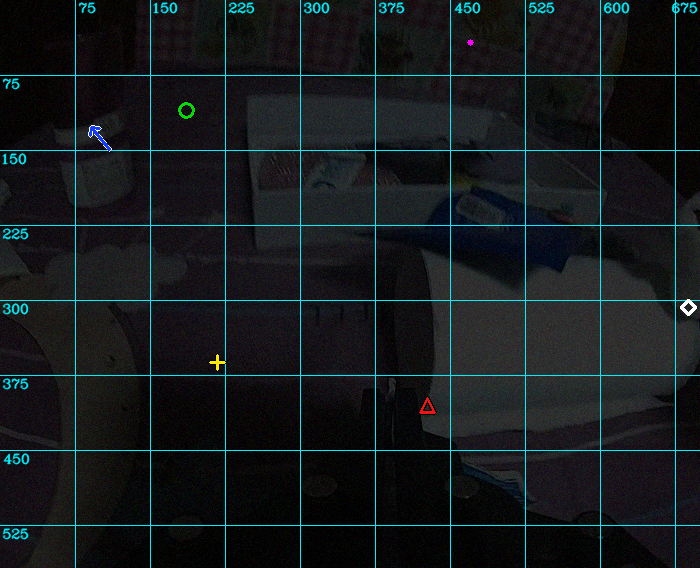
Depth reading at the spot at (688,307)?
Approximately 0.148 m.
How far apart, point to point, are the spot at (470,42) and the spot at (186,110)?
That's roughly 0.396 m.
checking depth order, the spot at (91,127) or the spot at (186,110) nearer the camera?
The spot at (91,127) is nearer.
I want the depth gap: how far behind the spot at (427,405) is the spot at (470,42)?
Something like 0.379 m.
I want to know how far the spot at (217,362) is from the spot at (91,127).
Straight line: 0.180 m.
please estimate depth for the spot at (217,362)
Approximately 0.187 m.
